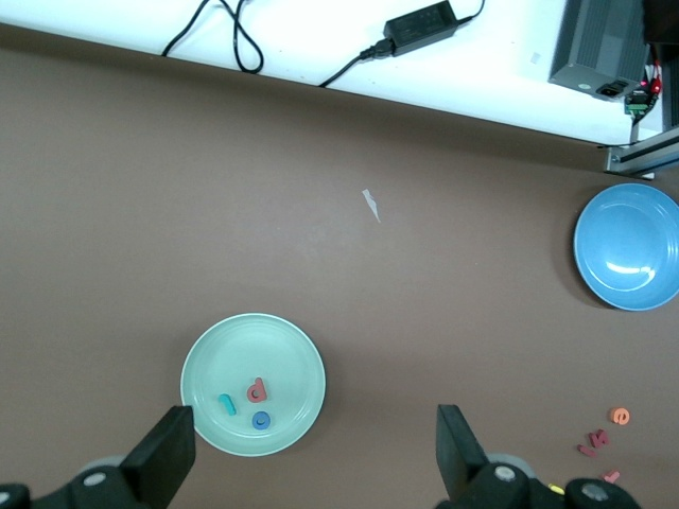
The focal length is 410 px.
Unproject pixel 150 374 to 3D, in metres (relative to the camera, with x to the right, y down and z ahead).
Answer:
(-0.274, 0.165, 0.581)

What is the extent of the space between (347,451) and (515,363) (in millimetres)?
285

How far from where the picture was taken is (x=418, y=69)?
632 mm

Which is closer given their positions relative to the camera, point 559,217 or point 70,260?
point 70,260

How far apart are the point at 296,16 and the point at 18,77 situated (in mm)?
409

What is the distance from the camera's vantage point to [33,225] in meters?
0.577

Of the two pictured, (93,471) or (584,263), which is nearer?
(93,471)

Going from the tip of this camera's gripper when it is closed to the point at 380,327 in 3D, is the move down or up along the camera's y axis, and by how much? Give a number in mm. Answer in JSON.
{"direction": "down", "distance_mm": 39}

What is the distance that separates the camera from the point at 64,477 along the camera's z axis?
0.565m

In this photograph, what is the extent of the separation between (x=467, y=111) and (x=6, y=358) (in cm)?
75.9

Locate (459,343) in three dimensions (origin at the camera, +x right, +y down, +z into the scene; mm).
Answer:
(176, 127, 619)

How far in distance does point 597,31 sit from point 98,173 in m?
0.758

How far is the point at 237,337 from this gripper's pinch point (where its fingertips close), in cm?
45.0

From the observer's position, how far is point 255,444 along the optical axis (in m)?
0.572

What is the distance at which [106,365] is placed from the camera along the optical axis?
0.577 metres

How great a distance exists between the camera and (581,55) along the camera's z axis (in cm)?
59.6

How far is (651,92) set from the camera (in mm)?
648

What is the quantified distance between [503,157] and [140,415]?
25.95 inches

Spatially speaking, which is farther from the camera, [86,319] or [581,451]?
[581,451]

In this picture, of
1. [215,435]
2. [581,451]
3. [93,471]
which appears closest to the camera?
[93,471]

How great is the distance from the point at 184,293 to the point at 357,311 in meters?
0.252

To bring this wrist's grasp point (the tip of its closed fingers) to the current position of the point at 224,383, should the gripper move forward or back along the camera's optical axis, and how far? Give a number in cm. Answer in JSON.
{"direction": "forward", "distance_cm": 42.0}

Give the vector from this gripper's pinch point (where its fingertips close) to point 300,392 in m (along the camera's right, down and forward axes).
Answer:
(-0.050, 0.131, 0.427)

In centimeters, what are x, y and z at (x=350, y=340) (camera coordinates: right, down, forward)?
(1.2, 12.1, 60.7)

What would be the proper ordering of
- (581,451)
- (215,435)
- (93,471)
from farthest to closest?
(581,451), (215,435), (93,471)

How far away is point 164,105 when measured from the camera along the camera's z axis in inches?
23.56

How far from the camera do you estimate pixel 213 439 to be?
1.843 ft
